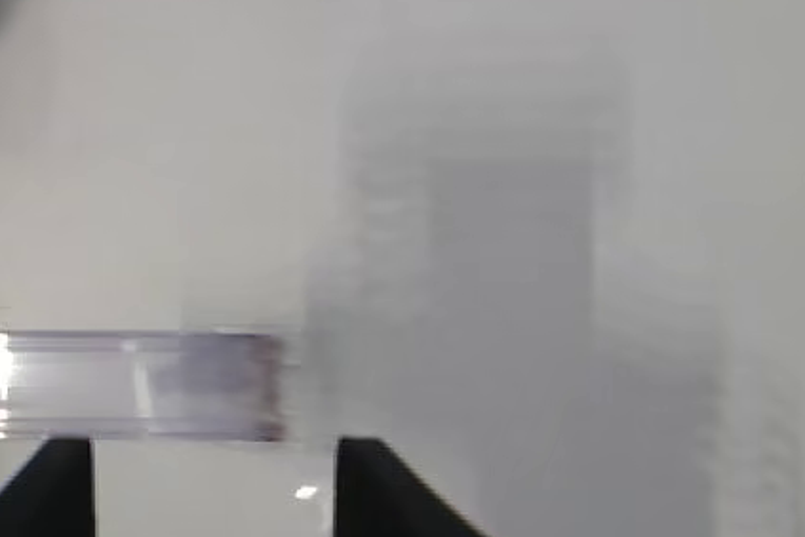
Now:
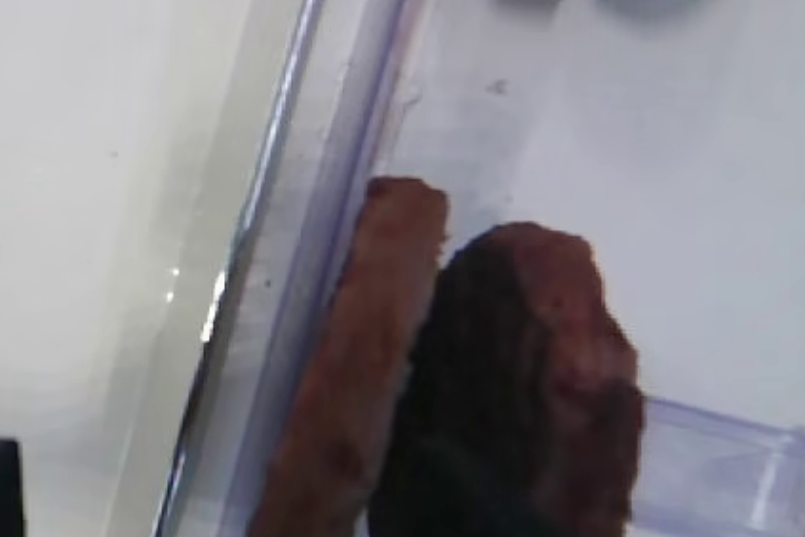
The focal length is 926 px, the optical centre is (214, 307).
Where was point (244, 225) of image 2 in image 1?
out of view
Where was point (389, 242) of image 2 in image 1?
out of view
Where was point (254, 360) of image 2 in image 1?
out of view
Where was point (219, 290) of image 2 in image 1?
out of view
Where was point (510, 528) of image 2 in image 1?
on the gripper
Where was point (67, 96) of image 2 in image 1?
out of view
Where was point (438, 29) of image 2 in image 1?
out of view
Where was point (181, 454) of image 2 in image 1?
out of view
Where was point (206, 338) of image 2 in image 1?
out of view
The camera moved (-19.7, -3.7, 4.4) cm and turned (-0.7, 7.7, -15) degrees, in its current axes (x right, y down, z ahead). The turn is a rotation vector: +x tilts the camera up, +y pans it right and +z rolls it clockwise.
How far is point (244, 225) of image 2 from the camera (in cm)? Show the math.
In image 1: out of view, so can't triangulate
Depth ~ 22.8 cm
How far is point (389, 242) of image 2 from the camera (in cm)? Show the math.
In image 1: out of view, so can't triangulate
Depth ~ 15.1 cm
